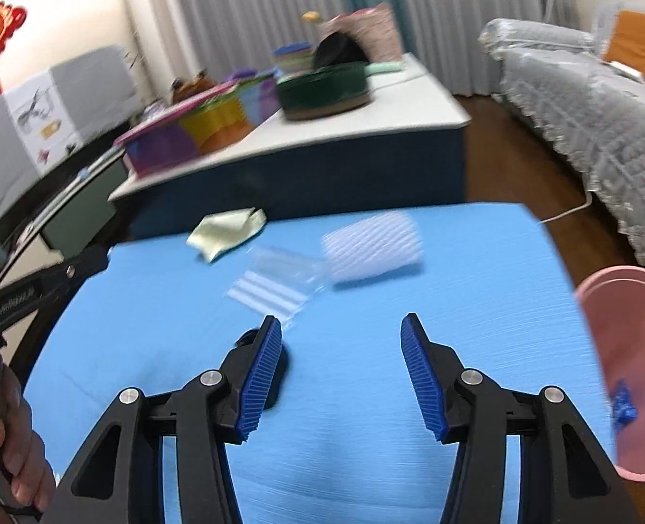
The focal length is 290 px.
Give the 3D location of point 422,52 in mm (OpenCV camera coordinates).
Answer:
(666, -1434, 1539)

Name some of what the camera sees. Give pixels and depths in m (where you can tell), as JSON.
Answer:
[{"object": "foam net sleeve", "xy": [374, 249]}, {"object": "paper", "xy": [226, 233], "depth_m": 0.354}, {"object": "wrappers", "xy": [274, 287], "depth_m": 0.295}, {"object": "blue scrap", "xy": [623, 404]}]

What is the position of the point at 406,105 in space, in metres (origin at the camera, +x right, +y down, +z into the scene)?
(0.107, -0.204, 0.331)

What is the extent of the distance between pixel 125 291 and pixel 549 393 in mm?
482

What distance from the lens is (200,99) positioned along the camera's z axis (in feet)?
1.094

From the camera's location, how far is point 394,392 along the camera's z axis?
0.609 ft

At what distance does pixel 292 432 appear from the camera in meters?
0.182

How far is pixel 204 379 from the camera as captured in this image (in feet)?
0.247

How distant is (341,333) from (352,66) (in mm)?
395

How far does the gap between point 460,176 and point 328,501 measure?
0.329 m

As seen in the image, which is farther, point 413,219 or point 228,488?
point 413,219

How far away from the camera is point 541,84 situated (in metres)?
0.733

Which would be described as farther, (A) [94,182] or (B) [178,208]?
(A) [94,182]

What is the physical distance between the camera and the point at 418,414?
0.555 feet

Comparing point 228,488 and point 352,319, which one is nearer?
point 228,488

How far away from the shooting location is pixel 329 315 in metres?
0.251

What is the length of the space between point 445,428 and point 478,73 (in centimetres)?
227.1

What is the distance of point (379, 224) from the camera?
0.262m
